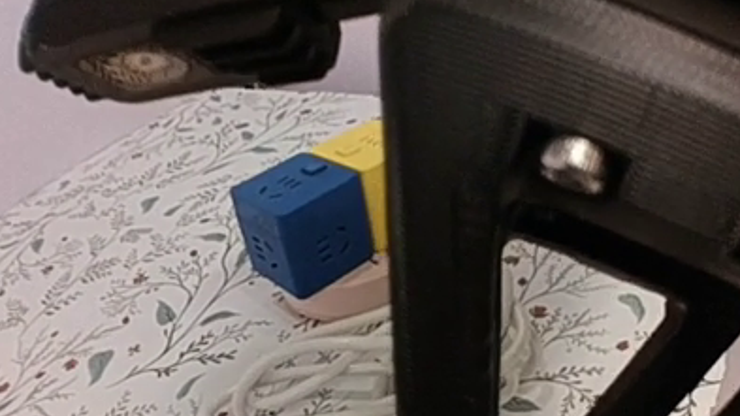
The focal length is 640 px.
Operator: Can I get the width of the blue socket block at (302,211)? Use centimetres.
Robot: 7.9cm
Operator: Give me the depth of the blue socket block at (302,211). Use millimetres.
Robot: About 346mm from the camera.
